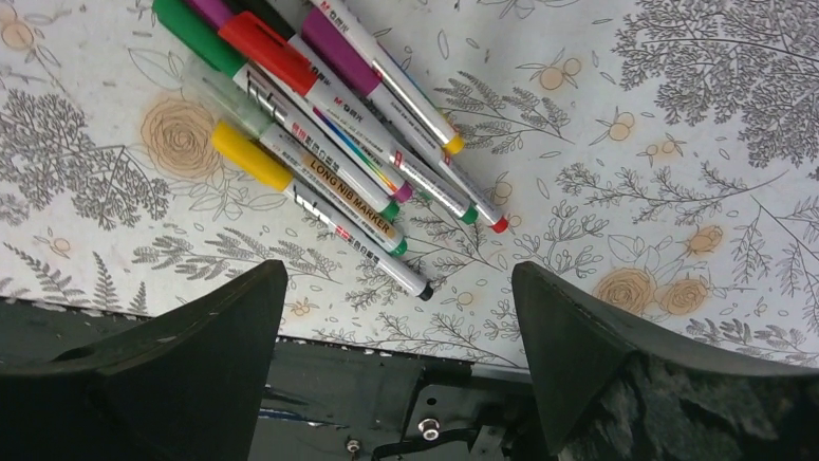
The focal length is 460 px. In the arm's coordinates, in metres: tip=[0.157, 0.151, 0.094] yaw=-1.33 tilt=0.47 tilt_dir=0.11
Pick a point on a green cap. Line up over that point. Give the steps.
Green cap: pixel (177, 17)
Going straight down, the gripper lands at: (388, 182)
Offset right in the image ≈ -0.086 m
Offset up in the image ≈ 0.077 m
Image right, in the arm's axes = (cos(yaw), sin(yaw)) = (cos(-1.33), sin(-1.33)) = (0.238, -0.971)
Image up, in the arm's axes = (-sin(yaw), cos(yaw)) = (0.971, 0.238)
Move = offset right × image right + offset up × image up = -0.086 × (0.238, -0.971) + 0.077 × (0.971, 0.238) = (0.054, 0.102) m
Target = tip + move = (0.157, 0.151) + (0.054, 0.102) = (0.211, 0.253) m
Distance to move = √(0.054² + 0.102²) = 0.115 m
Already lined up (within 0.02 m)? 0.115 ≥ 0.02, so no
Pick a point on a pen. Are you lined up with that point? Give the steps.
Pen: pixel (236, 148)
Going straight down, the gripper lands at: (388, 182)
Offset right in the image ≈ -0.071 m
Offset up in the image ≈ 0.020 m
Image right, in the arm's axes = (cos(yaw), sin(yaw)) = (cos(-1.33), sin(-1.33)) = (0.238, -0.971)
Image up, in the arm's axes = (-sin(yaw), cos(yaw)) = (0.971, 0.238)
Move = offset right × image right + offset up × image up = -0.071 × (0.238, -0.971) + 0.020 × (0.971, 0.238) = (0.003, 0.074) m
Target = tip + move = (0.157, 0.151) + (0.003, 0.074) = (0.160, 0.225) m
Distance to move = √(0.003² + 0.074²) = 0.074 m
Lined up (within 0.02 m)? 0.074 ≥ 0.02, so no
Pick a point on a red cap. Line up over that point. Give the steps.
Red cap: pixel (245, 32)
Going straight down, the gripper lands at: (388, 182)
Offset right in the image ≈ -0.057 m
Offset up in the image ≈ 0.071 m
Image right, in the arm's axes = (cos(yaw), sin(yaw)) = (cos(-1.33), sin(-1.33)) = (0.238, -0.971)
Image up, in the arm's axes = (-sin(yaw), cos(yaw)) = (0.971, 0.238)
Move = offset right × image right + offset up × image up = -0.057 × (0.238, -0.971) + 0.071 × (0.971, 0.238) = (0.055, 0.072) m
Target = tip + move = (0.157, 0.151) + (0.055, 0.072) = (0.212, 0.223) m
Distance to move = √(0.055² + 0.072²) = 0.091 m
Already lined up (within 0.02 m)? 0.091 ≥ 0.02, so no
